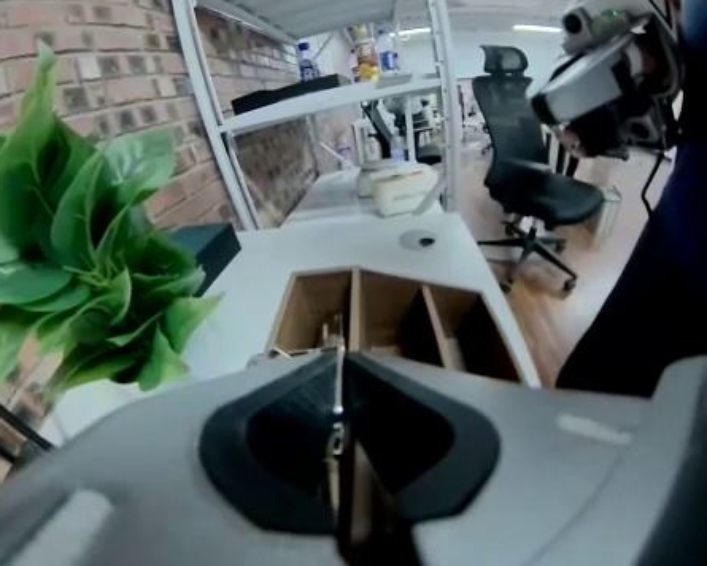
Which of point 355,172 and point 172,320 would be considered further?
point 355,172

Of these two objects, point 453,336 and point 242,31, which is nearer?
point 453,336

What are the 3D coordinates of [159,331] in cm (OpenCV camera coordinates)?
(-13.3, 4.0, 13.9)

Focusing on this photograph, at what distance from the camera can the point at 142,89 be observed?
0.28 m

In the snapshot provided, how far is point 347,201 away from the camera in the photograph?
92.3cm

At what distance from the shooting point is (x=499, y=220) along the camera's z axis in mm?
1652

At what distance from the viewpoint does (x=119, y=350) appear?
13.4cm

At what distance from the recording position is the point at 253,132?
68.5 cm

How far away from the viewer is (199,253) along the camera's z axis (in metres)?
0.34

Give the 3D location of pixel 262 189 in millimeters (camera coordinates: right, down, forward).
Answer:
(-323, -327, 772)

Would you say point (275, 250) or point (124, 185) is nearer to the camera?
point (124, 185)

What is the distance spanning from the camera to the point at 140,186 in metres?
0.11

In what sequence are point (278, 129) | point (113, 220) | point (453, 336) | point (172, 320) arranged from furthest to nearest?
point (278, 129) > point (453, 336) > point (172, 320) > point (113, 220)

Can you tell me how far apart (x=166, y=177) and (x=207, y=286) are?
0.28 meters

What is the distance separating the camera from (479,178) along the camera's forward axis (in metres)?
2.31

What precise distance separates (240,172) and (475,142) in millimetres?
4231

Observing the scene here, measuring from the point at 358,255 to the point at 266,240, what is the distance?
212 millimetres

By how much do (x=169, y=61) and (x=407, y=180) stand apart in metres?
0.72

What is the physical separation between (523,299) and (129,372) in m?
1.38

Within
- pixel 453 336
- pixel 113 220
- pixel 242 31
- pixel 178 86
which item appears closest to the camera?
pixel 113 220

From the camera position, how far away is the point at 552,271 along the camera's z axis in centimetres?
117.6

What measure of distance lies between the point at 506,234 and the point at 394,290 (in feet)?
5.48

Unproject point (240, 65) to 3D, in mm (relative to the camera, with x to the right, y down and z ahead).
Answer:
(-382, -735, 558)
